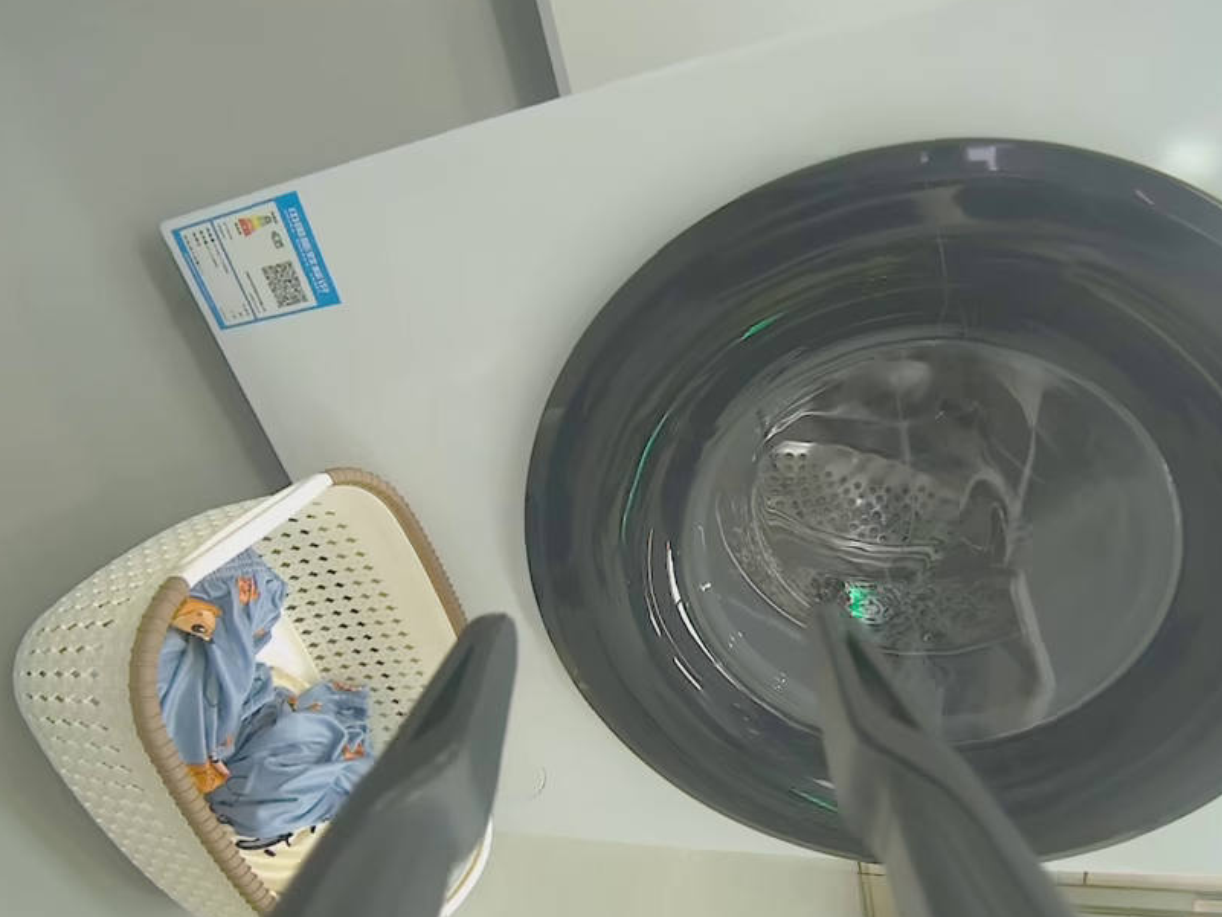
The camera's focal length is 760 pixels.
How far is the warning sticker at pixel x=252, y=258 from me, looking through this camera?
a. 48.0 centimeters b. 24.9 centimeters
a
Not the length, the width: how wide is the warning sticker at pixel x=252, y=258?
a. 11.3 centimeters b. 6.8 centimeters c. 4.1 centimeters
b
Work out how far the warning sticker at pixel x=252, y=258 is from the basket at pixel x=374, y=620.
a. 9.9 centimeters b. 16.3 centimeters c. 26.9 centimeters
c
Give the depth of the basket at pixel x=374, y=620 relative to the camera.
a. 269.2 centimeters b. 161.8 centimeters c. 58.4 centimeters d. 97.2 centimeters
c
